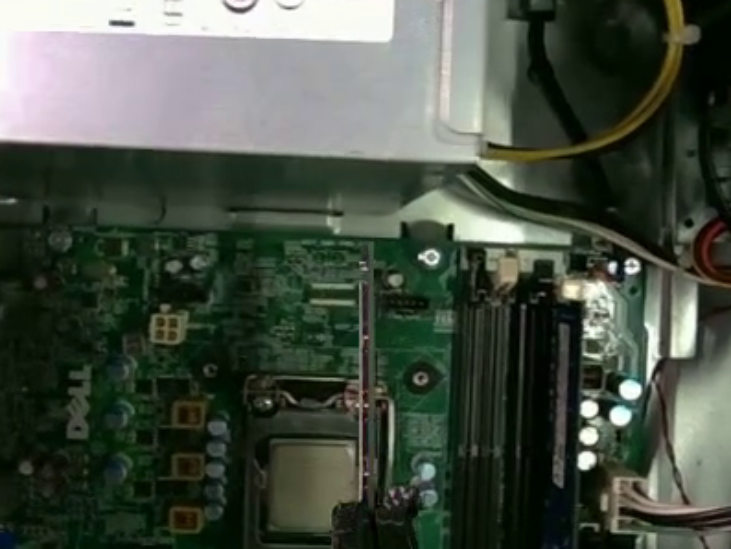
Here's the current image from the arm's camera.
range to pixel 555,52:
27.6 cm
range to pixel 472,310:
25.9 cm
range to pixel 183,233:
25.7 cm
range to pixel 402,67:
11.9 cm
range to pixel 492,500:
26.2 cm
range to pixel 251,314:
26.0 cm
